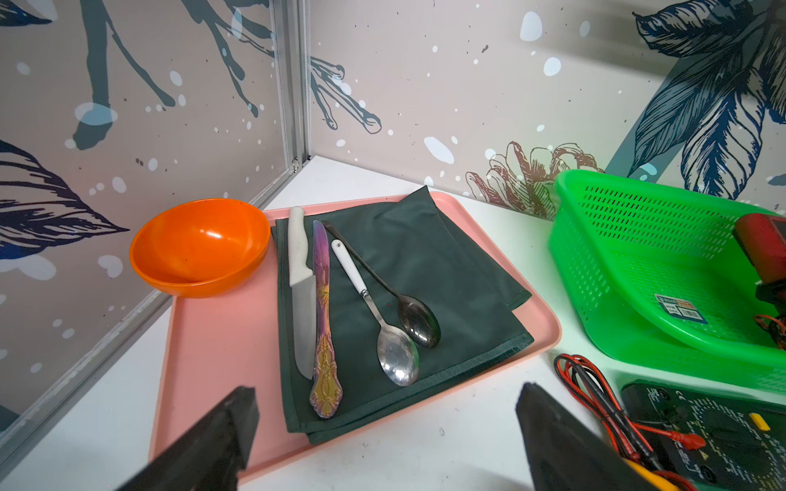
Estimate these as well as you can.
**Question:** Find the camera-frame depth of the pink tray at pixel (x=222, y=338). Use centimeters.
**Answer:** 25.0

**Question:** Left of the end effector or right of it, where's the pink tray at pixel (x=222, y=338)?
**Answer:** left

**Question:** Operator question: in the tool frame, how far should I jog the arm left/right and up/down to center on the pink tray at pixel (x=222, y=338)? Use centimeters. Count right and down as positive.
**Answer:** [-15.0, 10.0]

